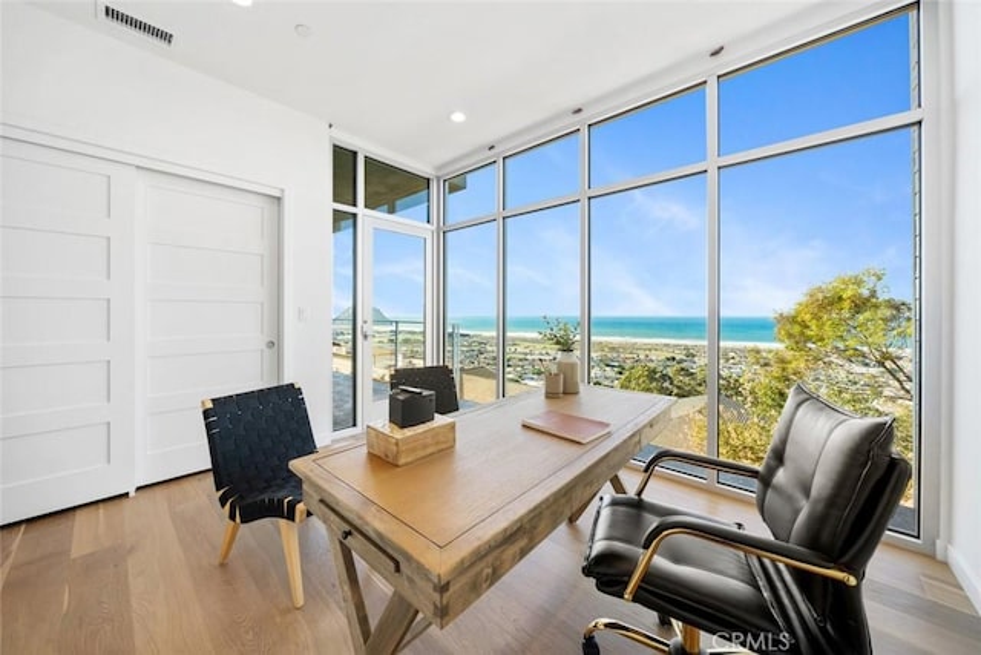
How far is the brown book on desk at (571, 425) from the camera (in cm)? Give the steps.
Endpoints: (526, 418), (605, 435)
Real span ≈ 33.5 cm
Apparent span = √((605 − 526)² + (435 − 418)²) = 81 px
Focal length ≈ 370 px
Depth = focal length × real span ÷ apparent span = 370 × 33.5 ÷ 81 = 153.0 cm
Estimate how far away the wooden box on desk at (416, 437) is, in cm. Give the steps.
Endpoints: (366, 447), (456, 434)
Real span ≈ 30.2 cm
Apparent span = √((456 − 366)² + (447 − 434)²) = 91 px
Depth = focal length × real span ÷ apparent span = 370 × 30.2 ÷ 91 = 122.8 cm
